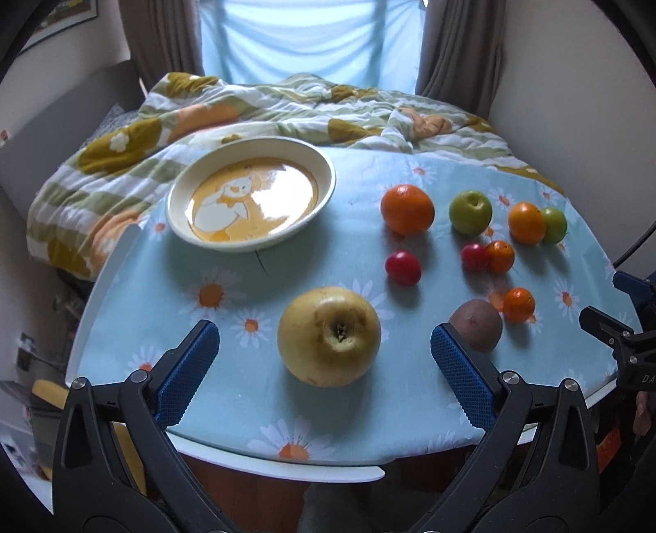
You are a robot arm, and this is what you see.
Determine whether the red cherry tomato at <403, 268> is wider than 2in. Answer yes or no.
no

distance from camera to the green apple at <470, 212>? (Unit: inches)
9in

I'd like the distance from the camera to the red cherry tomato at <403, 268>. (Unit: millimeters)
214mm

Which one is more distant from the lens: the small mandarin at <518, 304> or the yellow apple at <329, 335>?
the small mandarin

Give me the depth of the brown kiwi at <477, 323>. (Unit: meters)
0.17m

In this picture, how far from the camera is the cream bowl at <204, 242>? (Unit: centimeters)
21cm

